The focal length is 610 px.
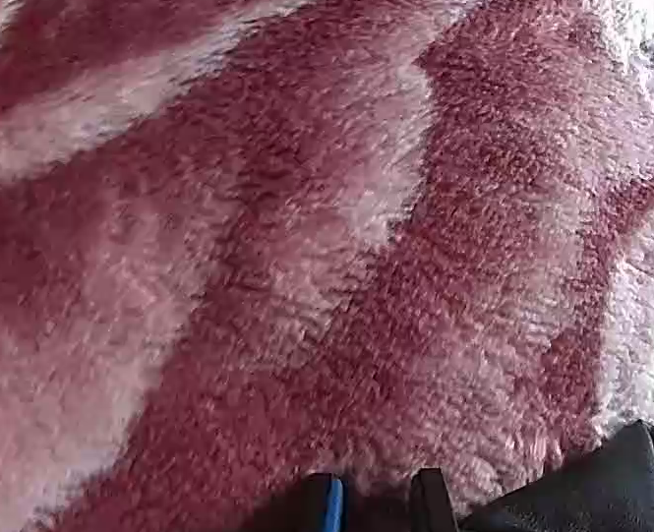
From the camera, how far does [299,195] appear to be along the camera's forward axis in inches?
4.92

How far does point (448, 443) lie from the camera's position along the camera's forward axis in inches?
4.86

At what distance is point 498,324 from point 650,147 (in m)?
0.082

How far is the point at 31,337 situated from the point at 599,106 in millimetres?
155

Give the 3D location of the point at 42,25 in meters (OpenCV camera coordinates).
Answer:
(-0.063, -0.055, 0.115)

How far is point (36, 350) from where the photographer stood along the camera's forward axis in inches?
4.17

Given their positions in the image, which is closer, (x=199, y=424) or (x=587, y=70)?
(x=199, y=424)

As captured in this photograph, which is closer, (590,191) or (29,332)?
(29,332)

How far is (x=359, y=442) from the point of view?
0.389ft

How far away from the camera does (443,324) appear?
5.05 inches

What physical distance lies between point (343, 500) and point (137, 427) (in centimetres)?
4.3

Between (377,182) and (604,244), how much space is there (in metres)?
0.065

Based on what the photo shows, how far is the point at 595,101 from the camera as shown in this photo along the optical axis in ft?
0.507

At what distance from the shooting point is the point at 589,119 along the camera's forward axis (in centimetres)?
15.2

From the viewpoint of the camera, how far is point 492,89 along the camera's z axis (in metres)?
0.144

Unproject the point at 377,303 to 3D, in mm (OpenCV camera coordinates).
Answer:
(11, 8, 125)

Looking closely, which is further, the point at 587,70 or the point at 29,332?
the point at 587,70

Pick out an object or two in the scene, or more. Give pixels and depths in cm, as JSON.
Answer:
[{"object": "plush rose-print blanket", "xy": [70, 155], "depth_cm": 11.4}]
